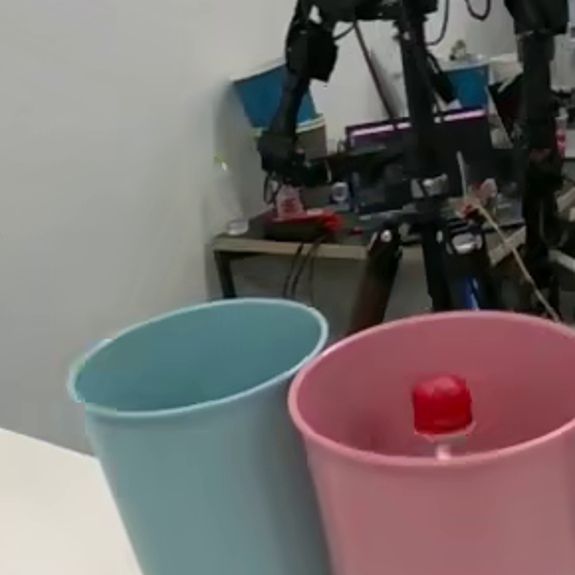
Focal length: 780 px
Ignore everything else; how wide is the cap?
1.2 in
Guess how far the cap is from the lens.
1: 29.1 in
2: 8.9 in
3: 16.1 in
3
